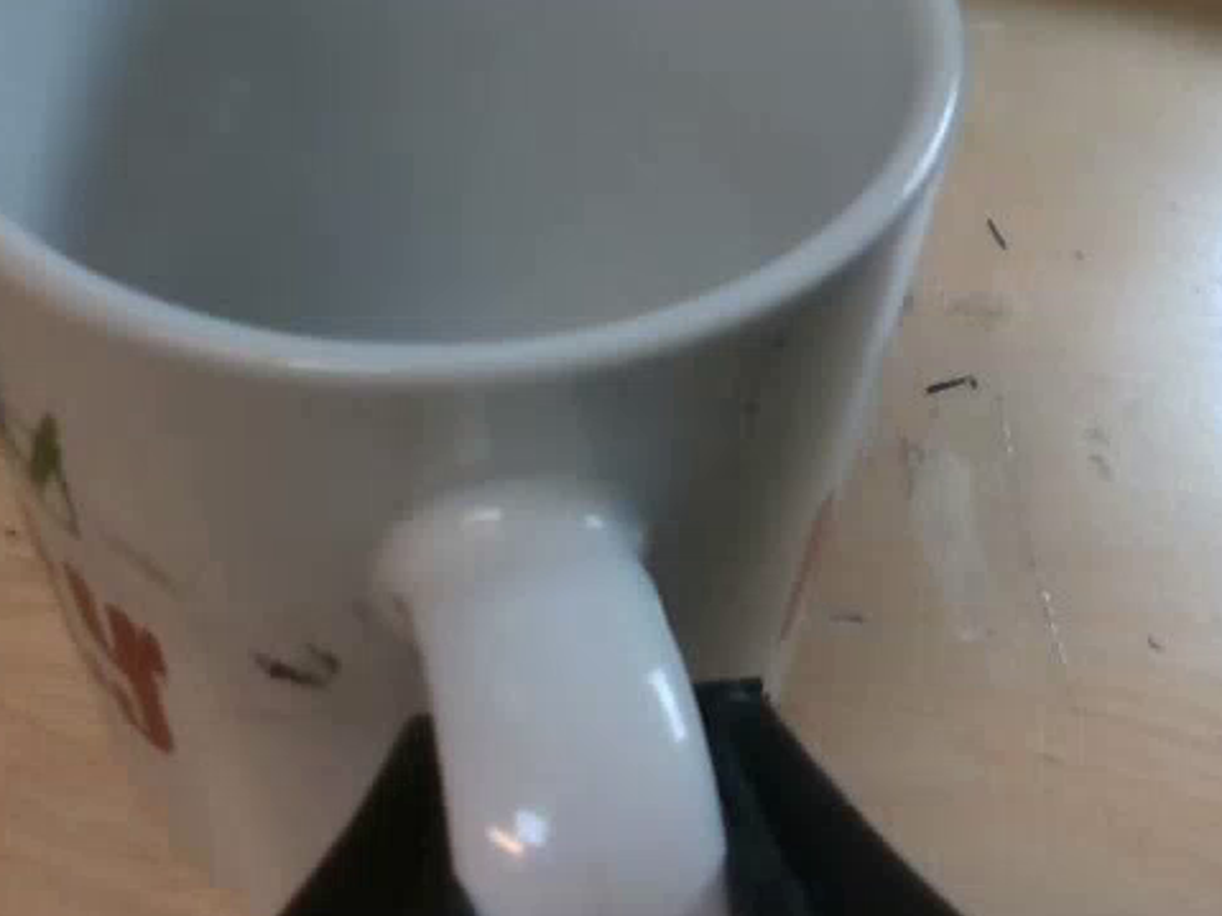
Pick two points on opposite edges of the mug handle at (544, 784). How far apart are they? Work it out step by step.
Actual span ≈ 1.6 cm
Opposite edges: (446, 805), (708, 751)
Span in pixels = √((708 - 446)² + (805 - 751)²) = 268 px
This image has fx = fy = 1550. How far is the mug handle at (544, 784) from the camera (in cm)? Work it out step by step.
Distance = focal length · actual span / span in pixels = 1550 · 1.6 / 268 = 9.3 cm
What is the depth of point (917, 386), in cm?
27.7
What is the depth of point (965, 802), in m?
0.238
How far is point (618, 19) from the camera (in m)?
0.165
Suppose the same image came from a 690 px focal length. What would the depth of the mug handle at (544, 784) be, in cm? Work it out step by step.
Distance = focal length · actual span / span in pixels = 690 · 1.6 / 268 = 4.1 cm
